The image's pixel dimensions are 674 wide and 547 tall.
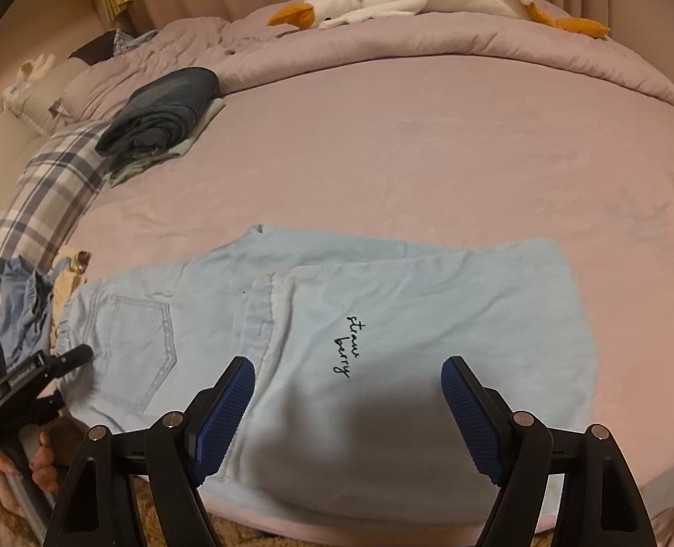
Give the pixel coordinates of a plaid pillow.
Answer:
[43,194]

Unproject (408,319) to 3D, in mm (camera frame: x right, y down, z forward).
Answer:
(40, 26, 160)

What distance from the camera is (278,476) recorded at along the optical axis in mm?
133

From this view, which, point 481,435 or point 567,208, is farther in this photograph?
point 567,208

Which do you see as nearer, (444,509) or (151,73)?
(444,509)

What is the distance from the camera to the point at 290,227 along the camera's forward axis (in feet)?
0.843

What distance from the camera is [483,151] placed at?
256 mm

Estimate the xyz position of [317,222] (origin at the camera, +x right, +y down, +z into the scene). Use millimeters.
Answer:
(-17, -44, 251)

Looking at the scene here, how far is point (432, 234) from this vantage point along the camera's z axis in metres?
0.216

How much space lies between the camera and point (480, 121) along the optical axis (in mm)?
286

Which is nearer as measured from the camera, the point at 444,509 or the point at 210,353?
the point at 444,509

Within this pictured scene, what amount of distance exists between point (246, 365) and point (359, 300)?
0.085 m

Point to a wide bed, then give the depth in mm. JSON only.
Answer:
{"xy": [446, 157], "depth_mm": 261}

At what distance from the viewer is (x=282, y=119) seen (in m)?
0.390

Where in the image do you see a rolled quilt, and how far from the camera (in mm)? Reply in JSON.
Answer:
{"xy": [446, 37], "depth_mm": 394}

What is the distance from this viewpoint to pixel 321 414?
0.146 m

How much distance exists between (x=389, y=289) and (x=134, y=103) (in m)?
0.611

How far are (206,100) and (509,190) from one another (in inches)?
21.08

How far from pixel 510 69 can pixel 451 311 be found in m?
0.510

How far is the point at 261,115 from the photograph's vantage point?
42.3 cm
